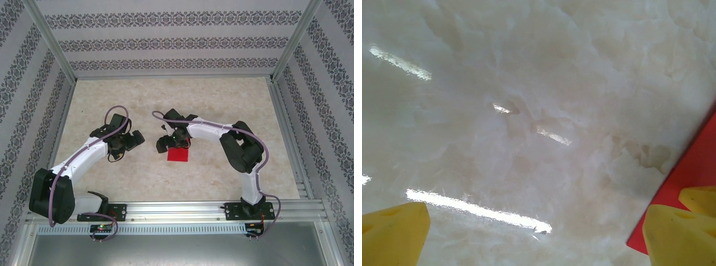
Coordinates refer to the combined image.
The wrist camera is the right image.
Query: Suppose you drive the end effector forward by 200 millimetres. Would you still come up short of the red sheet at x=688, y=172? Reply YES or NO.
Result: NO
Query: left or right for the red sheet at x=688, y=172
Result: right
